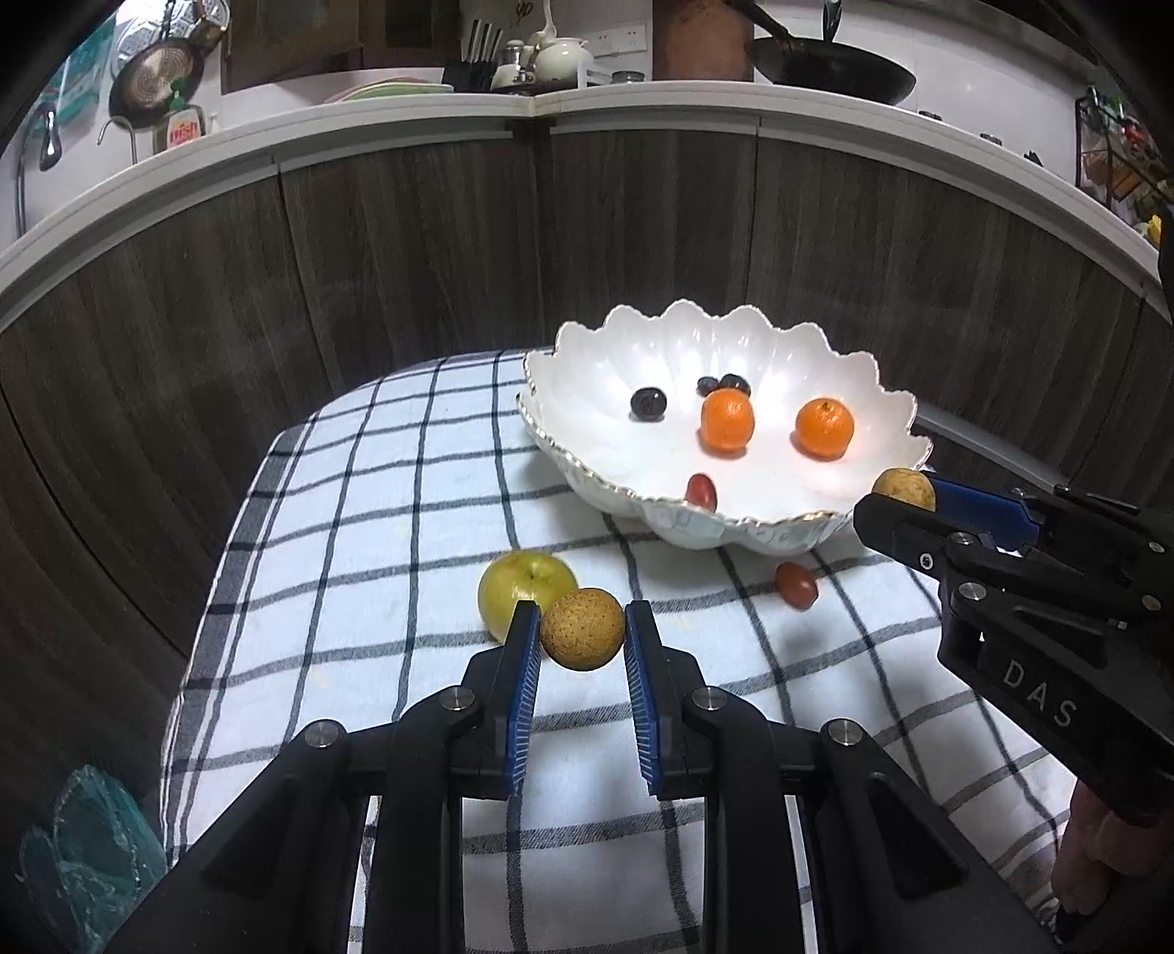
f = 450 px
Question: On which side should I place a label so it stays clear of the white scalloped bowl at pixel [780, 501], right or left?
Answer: Left.

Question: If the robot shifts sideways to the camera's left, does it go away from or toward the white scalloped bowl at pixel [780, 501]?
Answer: Away from.

